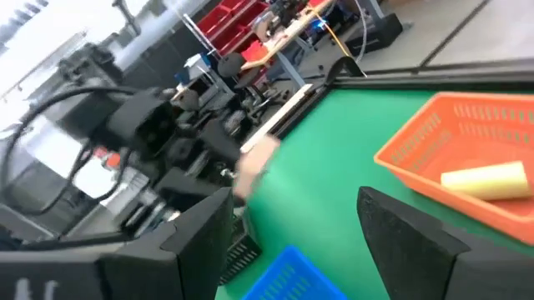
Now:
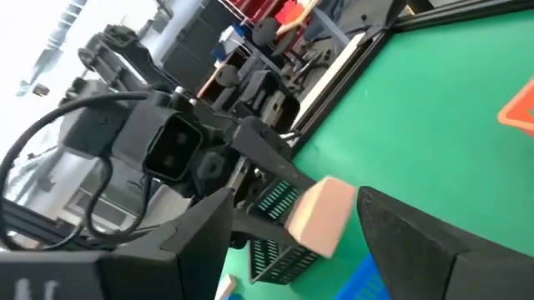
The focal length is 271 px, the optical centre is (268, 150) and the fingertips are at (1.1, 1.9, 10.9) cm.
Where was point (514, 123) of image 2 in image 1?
[382, 163]
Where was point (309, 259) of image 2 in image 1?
[250, 257]
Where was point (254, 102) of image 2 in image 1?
[220, 116]
